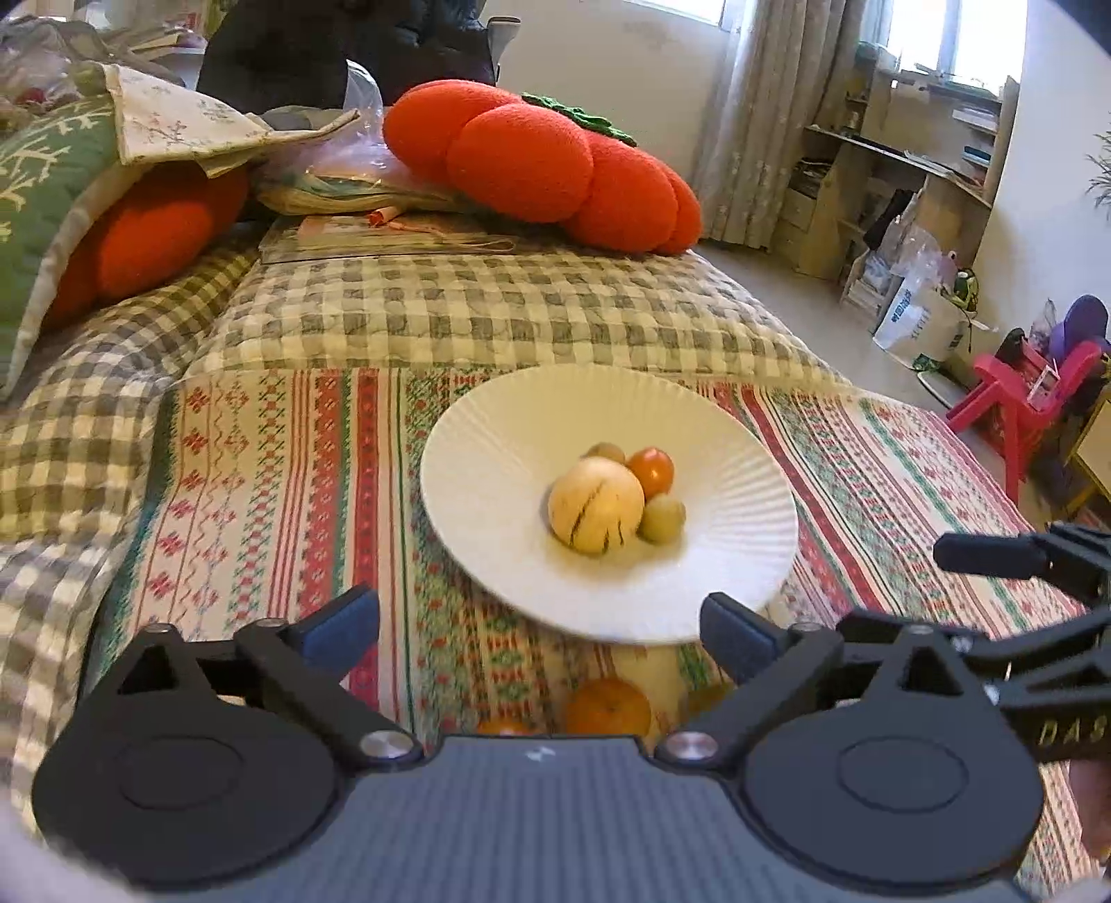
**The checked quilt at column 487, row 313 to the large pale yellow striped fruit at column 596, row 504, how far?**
18.4 cm

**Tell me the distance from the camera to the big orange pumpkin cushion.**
39.2 cm

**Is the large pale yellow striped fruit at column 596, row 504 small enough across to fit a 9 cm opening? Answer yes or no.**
yes

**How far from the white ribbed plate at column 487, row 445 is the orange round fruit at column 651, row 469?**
9.9 cm

